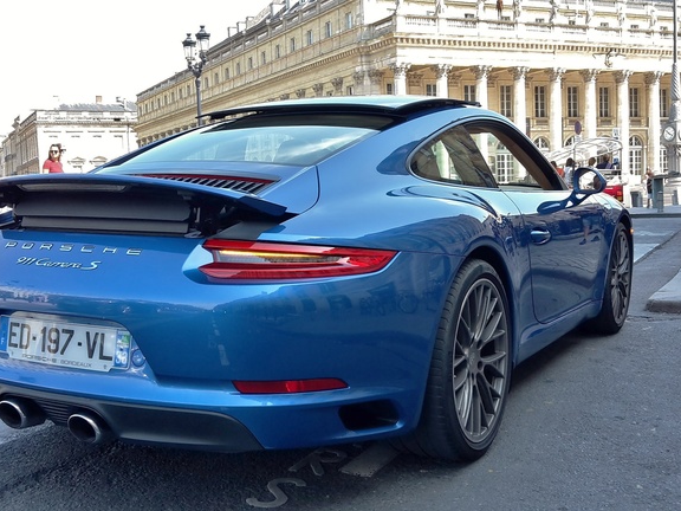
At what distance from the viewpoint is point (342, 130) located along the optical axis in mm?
3123

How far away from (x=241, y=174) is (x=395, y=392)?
94 centimetres

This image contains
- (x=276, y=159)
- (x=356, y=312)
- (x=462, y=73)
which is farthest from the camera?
(x=462, y=73)

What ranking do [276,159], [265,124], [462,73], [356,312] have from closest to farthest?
[356,312] < [276,159] < [265,124] < [462,73]

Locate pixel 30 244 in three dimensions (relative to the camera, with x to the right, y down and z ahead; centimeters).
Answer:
(-110, -4, 269)

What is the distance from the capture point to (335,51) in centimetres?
7238

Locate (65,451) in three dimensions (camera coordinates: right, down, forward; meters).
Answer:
(-1.18, 0.84, 3.26)

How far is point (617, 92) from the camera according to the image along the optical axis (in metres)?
75.8

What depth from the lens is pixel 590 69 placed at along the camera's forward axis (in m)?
73.3

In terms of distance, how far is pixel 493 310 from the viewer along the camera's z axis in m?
3.18

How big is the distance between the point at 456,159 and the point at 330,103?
64cm

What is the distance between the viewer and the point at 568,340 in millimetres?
5171

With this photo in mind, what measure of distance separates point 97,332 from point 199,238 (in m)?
0.44

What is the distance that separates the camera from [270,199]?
2426 millimetres

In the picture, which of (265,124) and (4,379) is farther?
(265,124)

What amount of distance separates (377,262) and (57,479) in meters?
1.54

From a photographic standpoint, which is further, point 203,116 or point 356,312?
point 203,116

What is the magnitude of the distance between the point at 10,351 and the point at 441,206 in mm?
1632

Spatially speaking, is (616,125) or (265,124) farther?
(616,125)

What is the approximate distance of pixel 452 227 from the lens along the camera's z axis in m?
2.84

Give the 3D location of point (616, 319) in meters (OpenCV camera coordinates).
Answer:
(1.91, 0.45, 5.21)

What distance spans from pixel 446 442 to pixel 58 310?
1.43m

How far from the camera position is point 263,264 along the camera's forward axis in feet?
7.48
